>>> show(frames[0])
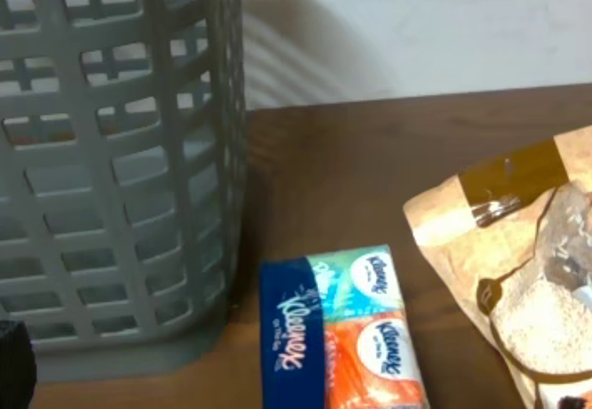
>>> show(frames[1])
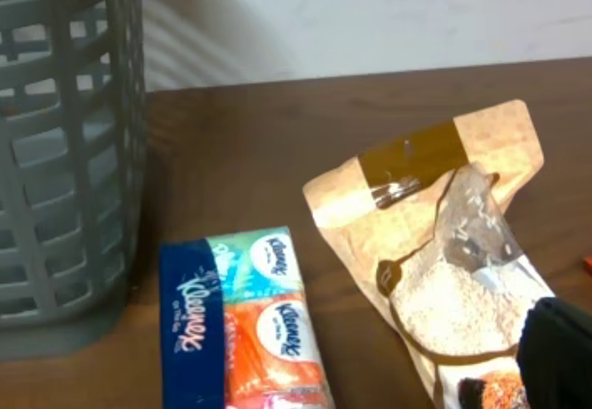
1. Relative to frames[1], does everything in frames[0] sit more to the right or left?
right
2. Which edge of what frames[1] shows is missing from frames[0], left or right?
right
